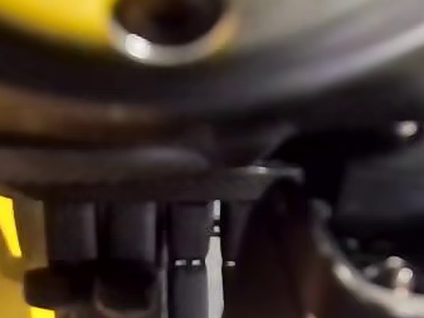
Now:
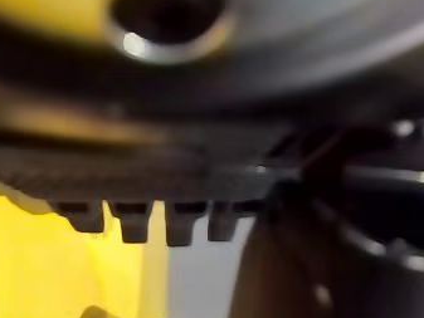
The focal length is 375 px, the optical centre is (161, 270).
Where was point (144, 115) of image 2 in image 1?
on the gripper
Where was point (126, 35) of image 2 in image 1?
moved
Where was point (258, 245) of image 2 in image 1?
on the gripper
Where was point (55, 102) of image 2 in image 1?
on the gripper
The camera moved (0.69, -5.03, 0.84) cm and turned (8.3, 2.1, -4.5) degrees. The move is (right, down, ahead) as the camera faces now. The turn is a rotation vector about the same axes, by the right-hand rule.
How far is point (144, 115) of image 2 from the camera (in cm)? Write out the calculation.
Match in image 1: it moves with the camera, so can't triangulate
Depth by eye: about 4.5 cm
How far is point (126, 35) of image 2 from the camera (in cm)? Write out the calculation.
Match in image 1: it moved, so can't triangulate
Depth by eye: about 4.1 cm
